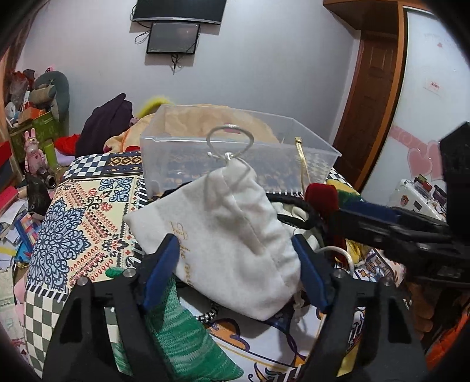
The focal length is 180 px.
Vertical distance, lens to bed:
144 millimeters.
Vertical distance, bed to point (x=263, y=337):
0 millimeters.
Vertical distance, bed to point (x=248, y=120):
60 millimeters.
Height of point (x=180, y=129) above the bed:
33 millimeters.
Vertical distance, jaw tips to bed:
39 millimeters.
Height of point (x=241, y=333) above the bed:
0 millimeters.
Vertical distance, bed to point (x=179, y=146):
69 millimeters.
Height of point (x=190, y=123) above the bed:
44 millimeters.
